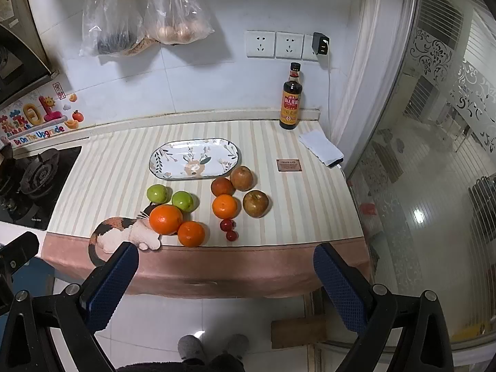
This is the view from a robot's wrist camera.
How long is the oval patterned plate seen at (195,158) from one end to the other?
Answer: approx. 27.6 centimetres
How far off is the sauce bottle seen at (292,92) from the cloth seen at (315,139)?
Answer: approx. 18.1 centimetres
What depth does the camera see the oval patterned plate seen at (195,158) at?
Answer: approx. 65.4 centimetres
